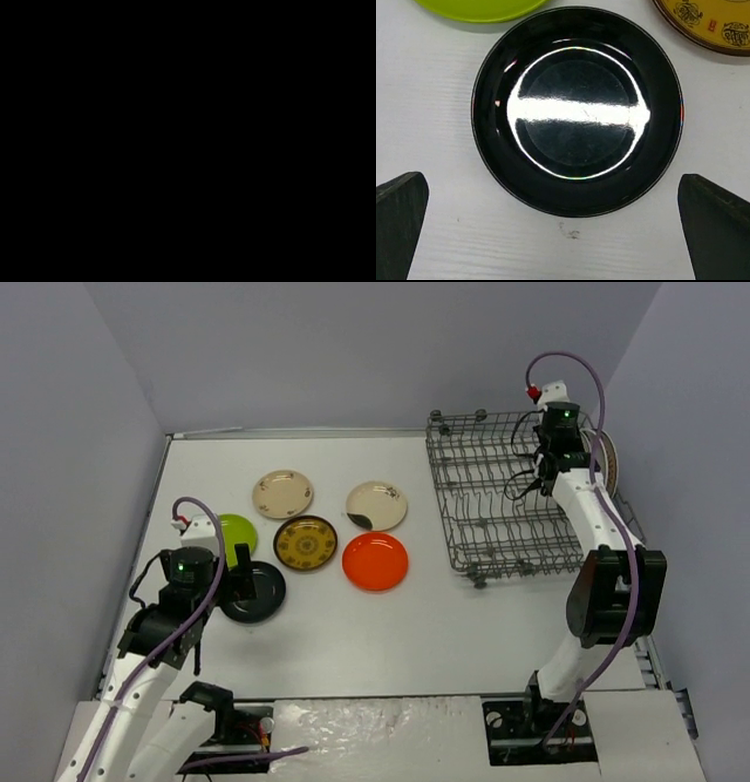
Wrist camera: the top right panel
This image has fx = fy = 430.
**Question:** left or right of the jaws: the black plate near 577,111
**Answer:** right

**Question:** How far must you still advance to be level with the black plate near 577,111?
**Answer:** about 0.130m

